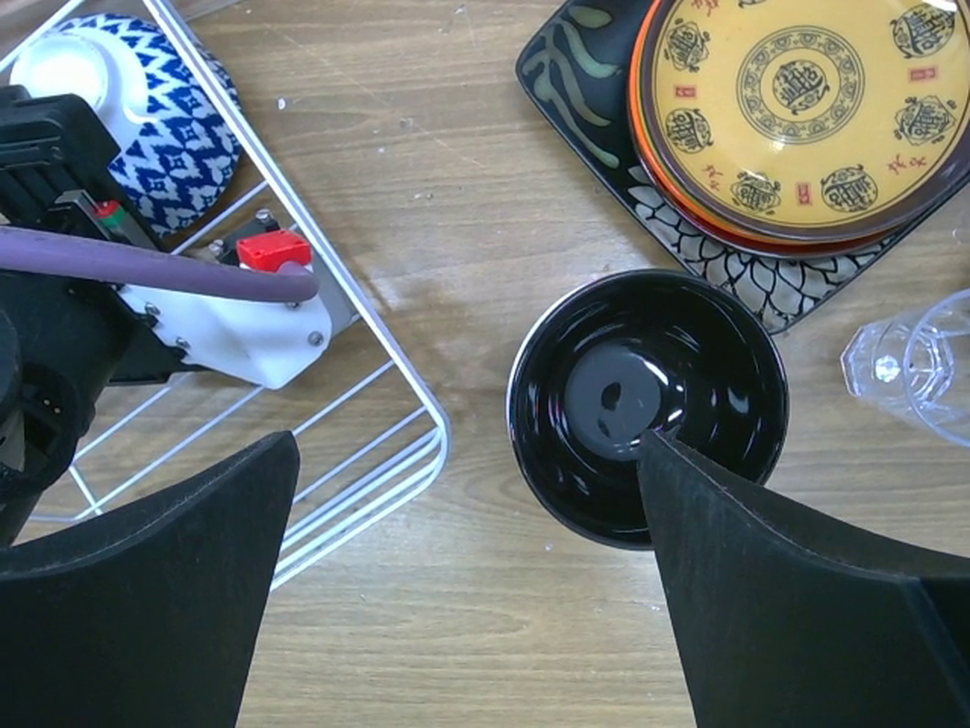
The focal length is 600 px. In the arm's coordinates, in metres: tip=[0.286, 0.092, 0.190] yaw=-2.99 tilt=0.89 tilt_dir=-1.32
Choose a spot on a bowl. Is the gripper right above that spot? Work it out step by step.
Bowl: at (644, 349)
Where the gripper would land: (502, 419)
Error right in the picture ≈ 0.062 m
Error up in the picture ≈ 0.029 m
Picture right, in the arm's axes = (cos(yaw), sin(yaw)) = (cos(-2.99), sin(-2.99)) = (-0.989, -0.151)
Picture up, in the arm's axes = (-sin(yaw), cos(yaw)) = (0.151, -0.989)
Move = error right · picture right + error up · picture up = 0.062 · (-0.989, -0.151) + 0.029 · (0.151, -0.989) = (-0.057, -0.038) m
Target = tip + move = (0.286, 0.092) + (-0.057, -0.038) = (0.229, 0.054) m
Length of the move = √((-0.057)² + (-0.038)²) = 0.069 m
Lined up (within 0.02 m)? 0.069 ≥ 0.02, so no
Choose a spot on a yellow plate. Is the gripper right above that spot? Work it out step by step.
Yellow plate: at (807, 117)
Where the gripper would land: (502, 419)
Error right in the picture ≈ 0.138 m
Error up in the picture ≈ 0.135 m
Picture right, in the arm's axes = (cos(yaw), sin(yaw)) = (cos(-2.99), sin(-2.99)) = (-0.989, -0.151)
Picture up, in the arm's axes = (-sin(yaw), cos(yaw)) = (0.151, -0.989)
Move = error right · picture right + error up · picture up = 0.138 · (-0.989, -0.151) + 0.135 · (0.151, -0.989) = (-0.116, -0.154) m
Target = tip + move = (0.286, 0.092) + (-0.116, -0.154) = (0.170, -0.062) m
Length of the move = √((-0.116)² + (-0.154)²) = 0.193 m
Lined up (within 0.02 m)? 0.193 ≥ 0.02, so no
